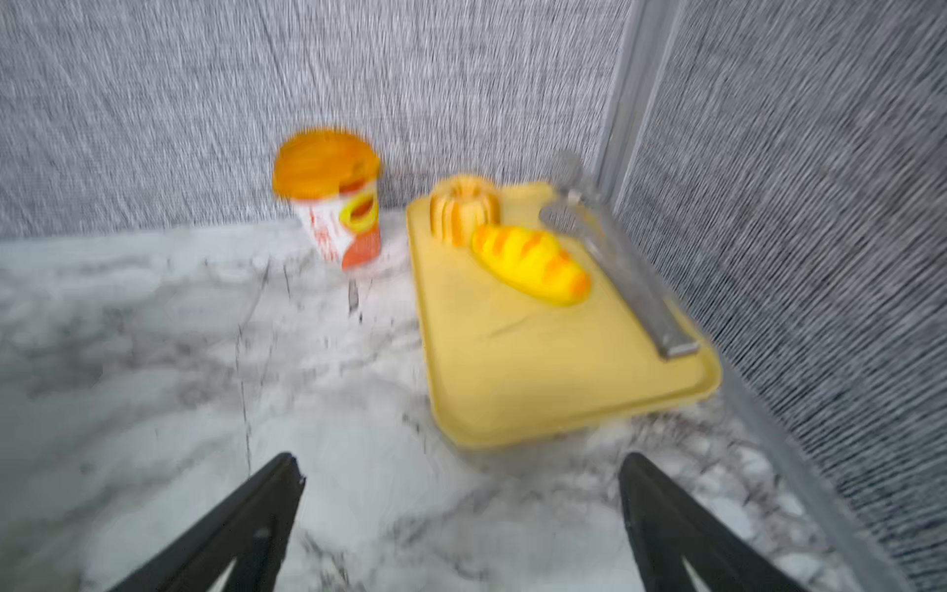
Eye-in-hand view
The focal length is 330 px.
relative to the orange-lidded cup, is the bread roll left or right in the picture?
right
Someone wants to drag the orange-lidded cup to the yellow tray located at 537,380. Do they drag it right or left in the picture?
right
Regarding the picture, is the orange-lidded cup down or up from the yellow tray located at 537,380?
up
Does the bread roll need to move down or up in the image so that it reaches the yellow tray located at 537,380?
down
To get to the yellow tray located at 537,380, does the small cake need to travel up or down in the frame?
down
